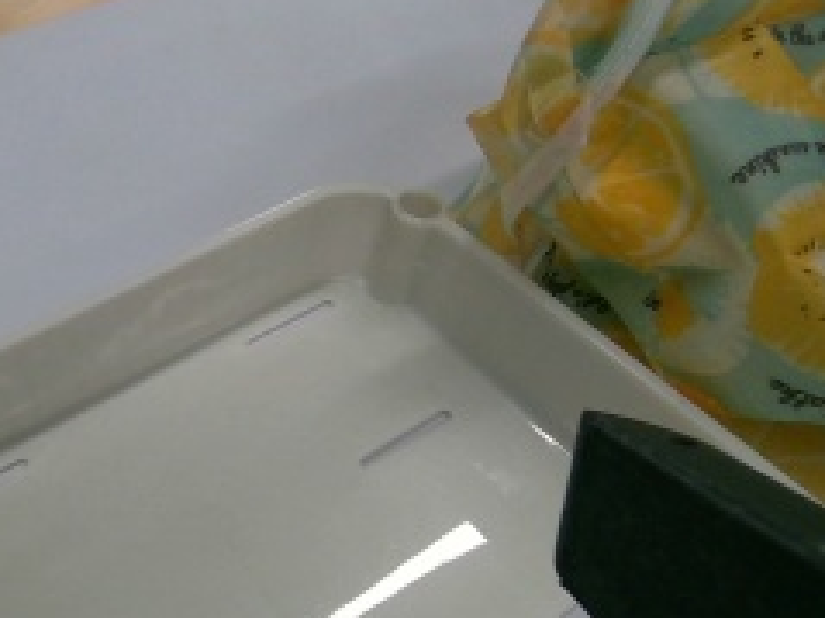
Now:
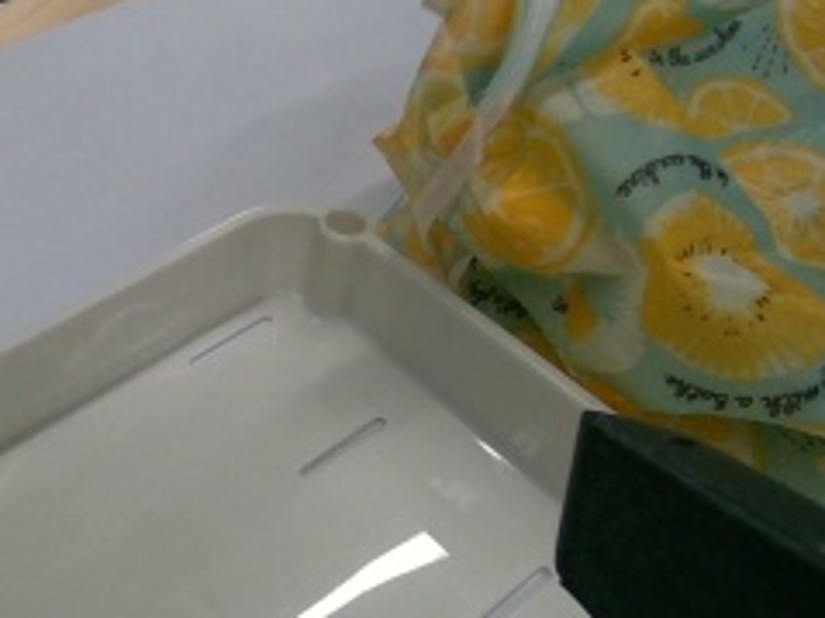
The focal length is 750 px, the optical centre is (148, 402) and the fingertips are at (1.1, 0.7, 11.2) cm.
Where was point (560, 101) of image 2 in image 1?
[672, 81]
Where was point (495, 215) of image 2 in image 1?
[592, 202]
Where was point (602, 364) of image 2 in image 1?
[697, 364]
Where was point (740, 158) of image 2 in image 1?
out of view
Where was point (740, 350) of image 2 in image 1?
out of view
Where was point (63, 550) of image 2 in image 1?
[100, 531]
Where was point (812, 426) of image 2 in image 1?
out of view
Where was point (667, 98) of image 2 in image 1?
[794, 80]
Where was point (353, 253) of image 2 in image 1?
[427, 238]
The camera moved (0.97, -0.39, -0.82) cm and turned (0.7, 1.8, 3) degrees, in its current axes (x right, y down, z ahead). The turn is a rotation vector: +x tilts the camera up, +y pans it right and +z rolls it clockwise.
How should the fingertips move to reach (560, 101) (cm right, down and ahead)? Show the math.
Match in image 1: (672, 81)
Lens distortion: small
Corrected for the turn = (672, 81) rotated by (-0.7, -1.8, -3) degrees = (618, 73)
Disparity in x = 618 - 560 = 58 px
Pixels from centre = 618 - 148 = 470 px
Depth = (focal length * move right - pixels from centre * move ahead) / disparity = (750 * 0.97 - 470 * (-0.82)) / 58 = (727.5 - (-385.4)) / 58 = 1112.9 / 58 = 19.2 cm
Right of the camera ≈ 10.7 cm
Down from the camera ≈ -7.8 cm
Offset = (right, down, depth) - fingertips = (10.7, -7.8, 19.2) - (1.1, 0.7, 11.2) = (9.6, -8.5, 8.0) cm
If I closed now, would that point be between the fingertips? no
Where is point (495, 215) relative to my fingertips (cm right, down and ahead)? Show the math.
Match in image 1: (592, 202)
Lens distortion: small
Corrected for the turn = (592, 202) rotated by (-0.7, -1.8, -3) degrees = (549, 193)
Disparity in x = 549 - 495 = 54 px
Pixels from centre = 549 - 148 = 401 px
Depth = (focal length * move right - pixels from centre * move ahead) / disparity = (750 * 0.97 - 401 * (-0.82)) / 54 = (727.5 - (-328.82)) / 54 = 1056.32 / 54 = 19.6 cm
Right of the camera = (x - centre x) * depth / focal length = (495 - 148) * 19.6 / 750 = 9.1 cm
Down from the camera = (y - centre y) * depth / focal length = (215 - 402) * 19.6 / 750 = -4.9 cm
Offset = (right, down, depth) - fingertips = (9.1, -4.9, 19.6) - (1.1, 0.7, 11.2) = (8.0, -5.6, 8.4) cm
If I closed now, would that point be between the fingertips? no
